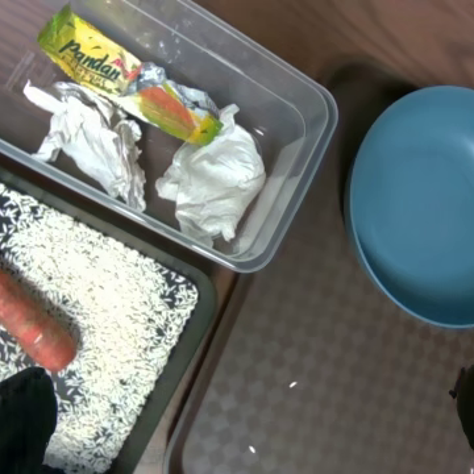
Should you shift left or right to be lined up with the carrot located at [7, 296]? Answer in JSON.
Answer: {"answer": "left"}
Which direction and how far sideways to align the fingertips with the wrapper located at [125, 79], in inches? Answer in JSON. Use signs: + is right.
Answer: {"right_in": -3.7}
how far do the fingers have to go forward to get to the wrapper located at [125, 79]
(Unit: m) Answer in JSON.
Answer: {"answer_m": 0.262}
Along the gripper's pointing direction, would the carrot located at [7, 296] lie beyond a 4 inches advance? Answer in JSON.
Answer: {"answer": true}
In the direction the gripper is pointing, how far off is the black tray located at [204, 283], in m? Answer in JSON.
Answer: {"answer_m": 0.223}
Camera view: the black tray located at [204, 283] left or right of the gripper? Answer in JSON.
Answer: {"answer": "left"}
